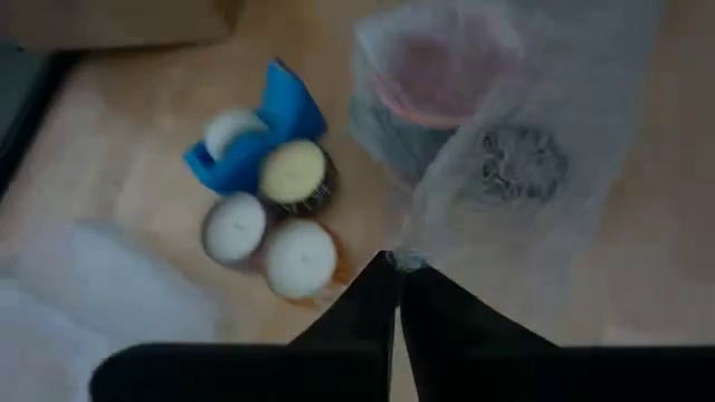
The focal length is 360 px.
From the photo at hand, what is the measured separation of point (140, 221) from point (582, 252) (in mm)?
386

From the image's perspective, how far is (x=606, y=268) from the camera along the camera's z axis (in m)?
0.245

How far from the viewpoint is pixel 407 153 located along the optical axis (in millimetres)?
214

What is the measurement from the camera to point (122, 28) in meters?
0.405

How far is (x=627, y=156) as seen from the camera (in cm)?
26.9

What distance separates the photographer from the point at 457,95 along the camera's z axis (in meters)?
0.209

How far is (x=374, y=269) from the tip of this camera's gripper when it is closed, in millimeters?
20

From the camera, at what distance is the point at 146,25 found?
1.313ft

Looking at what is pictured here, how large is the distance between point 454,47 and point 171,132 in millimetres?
312

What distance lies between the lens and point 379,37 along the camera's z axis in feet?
0.695

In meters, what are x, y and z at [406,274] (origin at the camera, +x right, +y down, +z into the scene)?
(0.011, 0.017, 0.090)

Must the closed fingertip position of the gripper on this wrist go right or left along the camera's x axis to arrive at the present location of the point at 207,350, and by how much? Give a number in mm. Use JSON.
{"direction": "left", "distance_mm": 25}

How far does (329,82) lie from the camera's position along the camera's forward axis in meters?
0.362

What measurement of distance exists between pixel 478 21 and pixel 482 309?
18.9 cm

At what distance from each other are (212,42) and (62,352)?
343 mm

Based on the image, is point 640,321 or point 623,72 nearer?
point 640,321

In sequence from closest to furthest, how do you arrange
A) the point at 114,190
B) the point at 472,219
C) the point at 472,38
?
the point at 472,38
the point at 472,219
the point at 114,190

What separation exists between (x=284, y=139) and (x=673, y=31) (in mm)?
335

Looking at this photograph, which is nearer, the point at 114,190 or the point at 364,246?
the point at 364,246

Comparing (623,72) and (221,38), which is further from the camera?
(221,38)

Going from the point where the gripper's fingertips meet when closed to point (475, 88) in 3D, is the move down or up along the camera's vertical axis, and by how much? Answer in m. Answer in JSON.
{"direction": "up", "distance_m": 0.086}

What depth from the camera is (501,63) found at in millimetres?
203

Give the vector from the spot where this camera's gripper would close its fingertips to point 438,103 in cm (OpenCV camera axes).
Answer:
(3.4, -7.7, 9.6)

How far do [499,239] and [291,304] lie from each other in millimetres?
168

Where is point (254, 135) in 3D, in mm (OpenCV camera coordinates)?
(-87, -56, 297)

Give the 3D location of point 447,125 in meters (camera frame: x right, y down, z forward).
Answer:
(0.047, -0.042, 0.195)

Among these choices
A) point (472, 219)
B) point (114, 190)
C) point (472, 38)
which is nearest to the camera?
point (472, 38)
